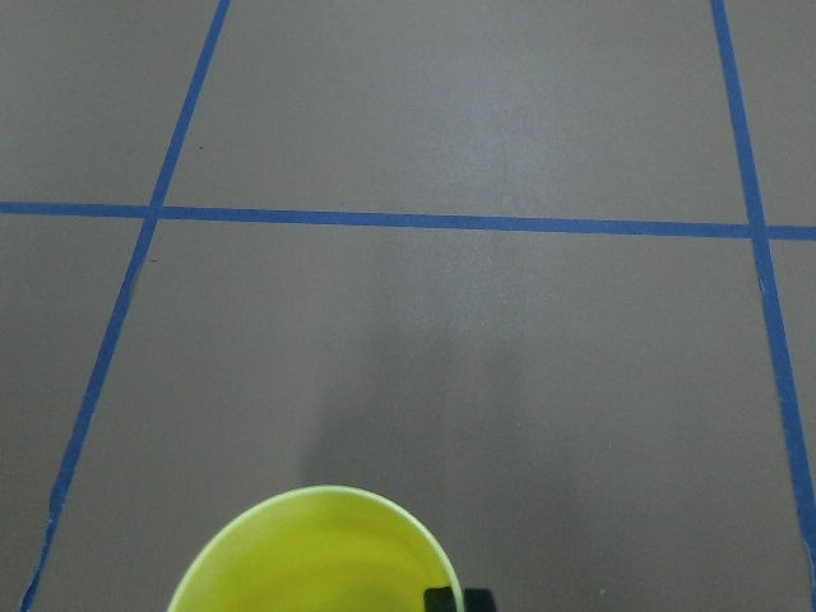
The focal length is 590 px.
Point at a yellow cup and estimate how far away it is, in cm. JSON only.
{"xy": [315, 548], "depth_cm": 21.4}
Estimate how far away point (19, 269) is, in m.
0.404
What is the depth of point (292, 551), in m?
0.211
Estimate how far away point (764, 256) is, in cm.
36.3
